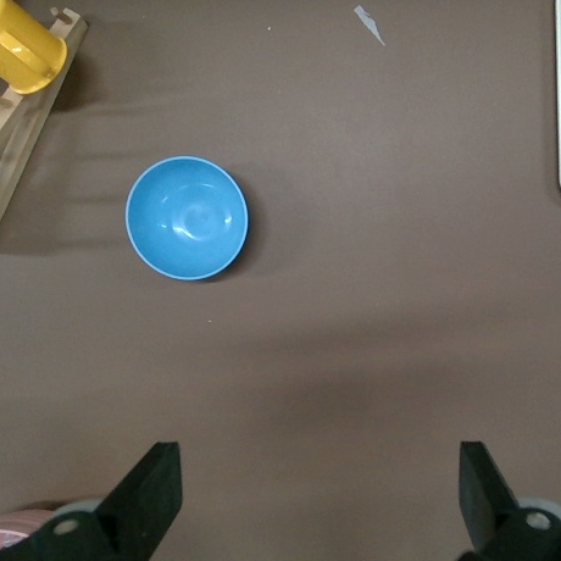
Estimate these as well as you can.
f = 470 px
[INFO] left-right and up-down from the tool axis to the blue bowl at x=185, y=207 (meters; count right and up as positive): -0.183, 0.105
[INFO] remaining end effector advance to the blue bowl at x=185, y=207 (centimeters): 39.4
